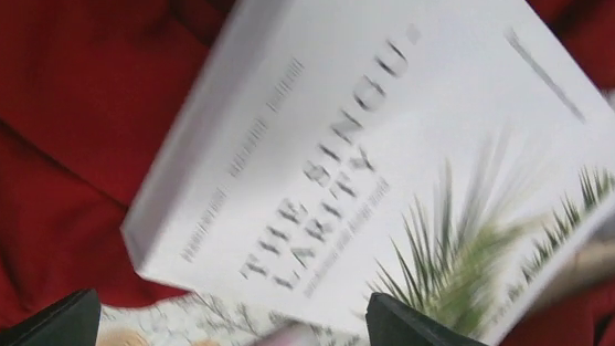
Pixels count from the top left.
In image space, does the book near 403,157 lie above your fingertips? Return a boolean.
True.
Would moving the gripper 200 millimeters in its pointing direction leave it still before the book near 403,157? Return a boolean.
False
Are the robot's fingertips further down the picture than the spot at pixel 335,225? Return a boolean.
True.
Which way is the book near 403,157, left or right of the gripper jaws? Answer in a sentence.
With the gripper as reference, the book near 403,157 sits to the right.
